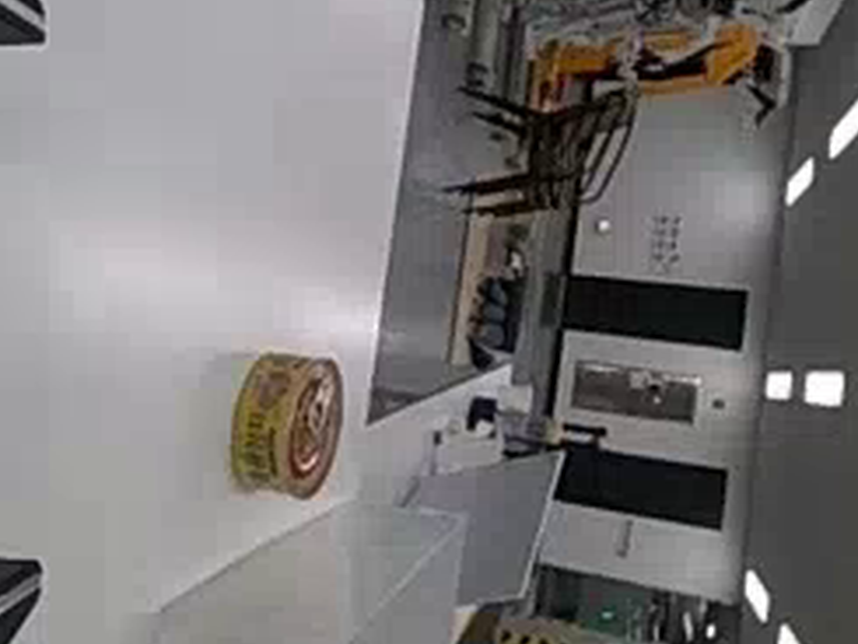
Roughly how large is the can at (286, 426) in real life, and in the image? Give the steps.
True size ~ 6.6 cm
Edge pixels: (277, 487), (298, 360)
Apparent size = sqrt((298 - 277)**2 + (487 - 360)**2) = 129 px
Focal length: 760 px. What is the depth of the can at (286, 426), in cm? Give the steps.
Distance from the camera = focal length * true size / apparent size = 760 * 6.6 / 129 = 38.9 cm
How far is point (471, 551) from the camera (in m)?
0.942
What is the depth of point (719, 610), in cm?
963.5
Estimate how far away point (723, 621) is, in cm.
962.6
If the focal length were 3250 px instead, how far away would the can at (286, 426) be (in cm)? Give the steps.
Distance from the camera = focal length * true size / apparent size = 3250 * 6.6 / 129 = 166.3 cm
